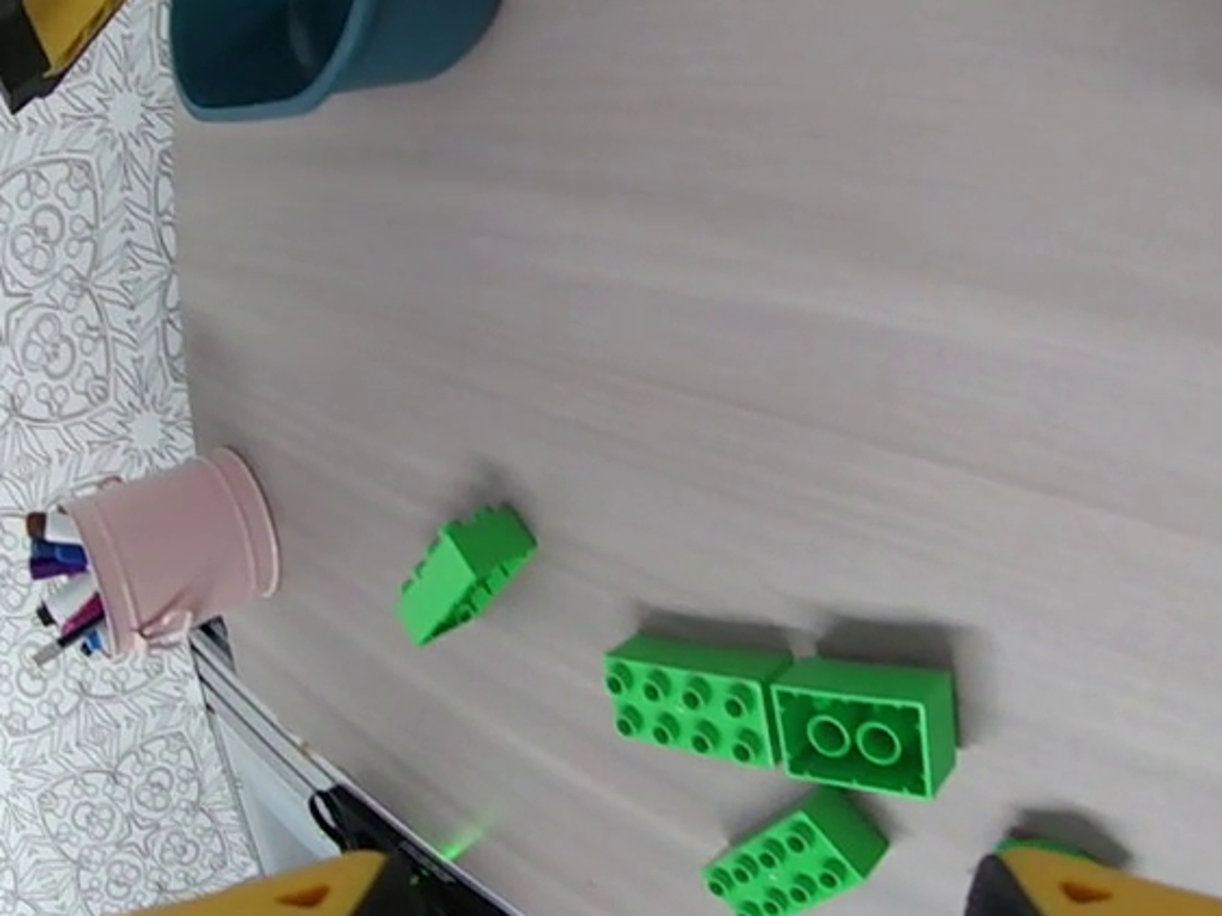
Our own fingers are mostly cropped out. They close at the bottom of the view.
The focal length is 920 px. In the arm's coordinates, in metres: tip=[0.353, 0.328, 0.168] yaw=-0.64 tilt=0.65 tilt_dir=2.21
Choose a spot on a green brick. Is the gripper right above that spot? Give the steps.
Green brick: at (862, 726)
Spot straight below the gripper: (1091, 502)
Gap right in the picture ≈ -0.049 m
Gap up in the picture ≈ -0.069 m
Picture right, in the arm's axes = (cos(yaw), sin(yaw)) = (cos(-0.64), sin(-0.64)) = (0.802, -0.597)
Picture up, in the arm's axes = (-sin(yaw), cos(yaw)) = (0.597, 0.802)
Move = gap right × picture right + gap up × picture up = -0.049 × (0.802, -0.597) + (-0.069) × (0.597, 0.802) = (-0.080, -0.026) m
Target = tip + move = (0.353, 0.328) + (-0.080, -0.026) = (0.273, 0.302) m
Distance to move = √((-0.080)² + (-0.026)²) = 0.084 m
Lined up (within 0.02 m)? 0.084 ≥ 0.02, so no
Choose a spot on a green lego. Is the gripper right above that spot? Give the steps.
Green lego: at (825, 845)
Spot straight below the gripper: (1091, 502)
Gap right in the picture ≈ -0.059 m
Gap up in the picture ≈ -0.120 m
Picture right, in the arm's axes = (cos(yaw), sin(yaw)) = (cos(-0.64), sin(-0.64)) = (0.802, -0.597)
Picture up, in the arm's axes = (-sin(yaw), cos(yaw)) = (0.597, 0.802)
Move = gap right × picture right + gap up × picture up = -0.059 × (0.802, -0.597) + (-0.120) × (0.597, 0.802) = (-0.119, -0.061) m
Target = tip + move = (0.353, 0.328) + (-0.119, -0.061) = (0.234, 0.267) m
Distance to move = √((-0.119)² + (-0.061)²) = 0.134 m
Lined up (within 0.02 m)? 0.134 ≥ 0.02, so no
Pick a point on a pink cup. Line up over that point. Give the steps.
Pink cup: at (181, 543)
Spot straight below the gripper: (1091, 502)
Gap right in the picture ≈ -0.417 m
Gap up in the picture ≈ -0.093 m
Picture right, in the arm's axes = (cos(yaw), sin(yaw)) = (cos(-0.64), sin(-0.64)) = (0.802, -0.597)
Picture up, in the arm's axes = (-sin(yaw), cos(yaw)) = (0.597, 0.802)
Move = gap right × picture right + gap up × picture up = -0.417 × (0.802, -0.597) + (-0.093) × (0.597, 0.802) = (-0.390, 0.174) m
Target = tip + move = (0.353, 0.328) + (-0.390, 0.174) = (-0.037, 0.502) m
Distance to move = √((-0.390)² + 0.174²) = 0.427 m
Lined up before moving (within 0.02 m)? 0.427 ≥ 0.02, so no
